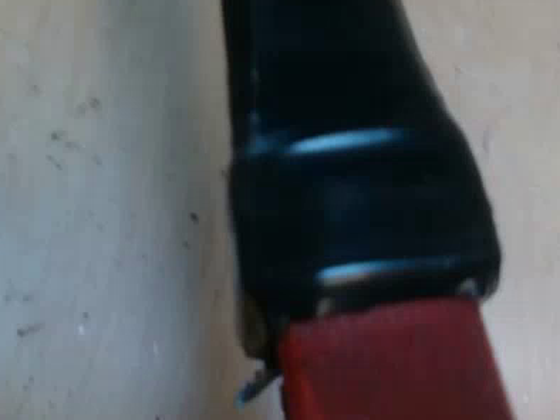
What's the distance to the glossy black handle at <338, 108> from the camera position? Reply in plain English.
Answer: Looking through the camera, the glossy black handle at <338, 108> is about 11.1 cm away.
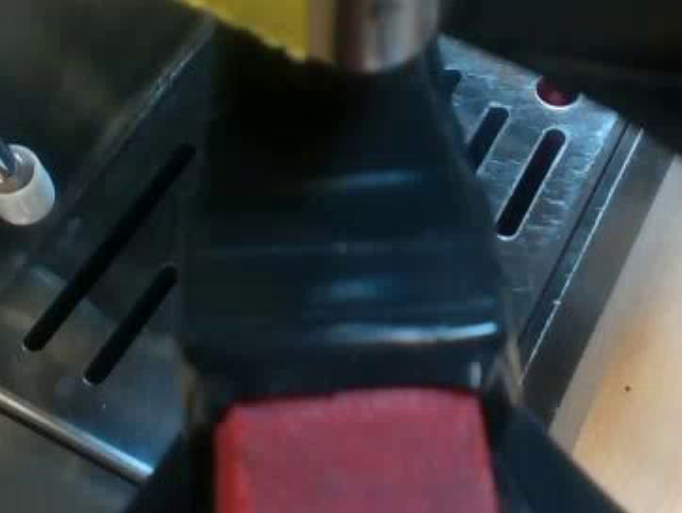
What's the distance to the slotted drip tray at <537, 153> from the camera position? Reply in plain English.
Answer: Looking through the camera, the slotted drip tray at <537, 153> is about 28.6 cm away.
